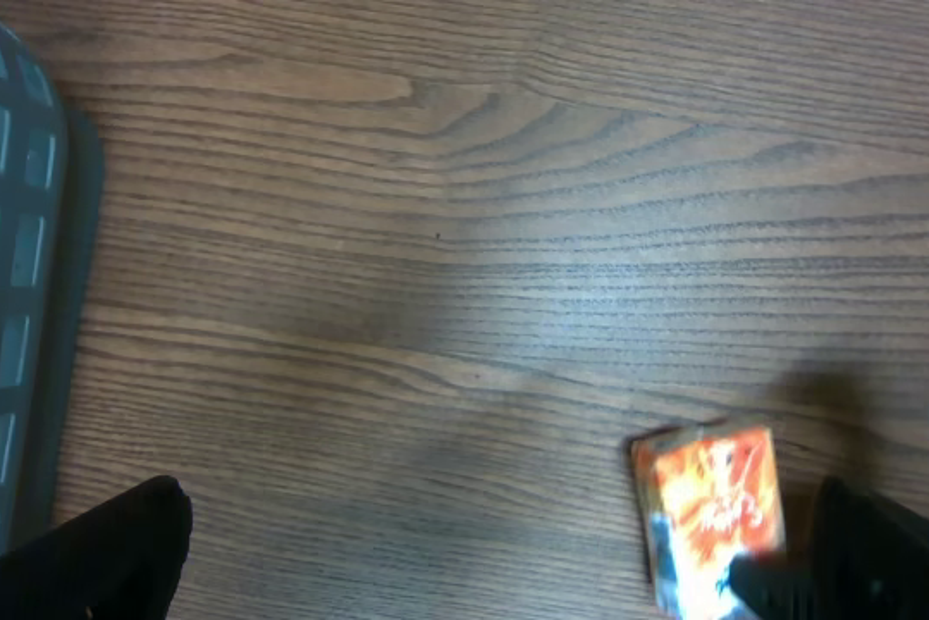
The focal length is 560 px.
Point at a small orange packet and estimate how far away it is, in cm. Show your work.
Position in the image: (702, 465)
Endpoints: (645, 532), (782, 514)
Apparent size = sqrt((782 - 645)**2 + (532 - 514)**2) = 138 px
True size ~ 5.3 cm
Distance = focal length * true size / apparent size = 560 * 5.3 / 138 = 21.5 cm
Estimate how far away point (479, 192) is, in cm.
25.2
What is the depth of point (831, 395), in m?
0.251
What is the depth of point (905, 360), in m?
0.252
